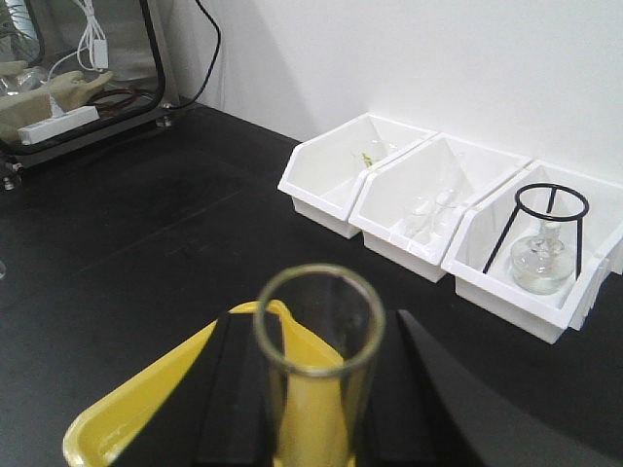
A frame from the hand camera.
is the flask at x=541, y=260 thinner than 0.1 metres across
Yes
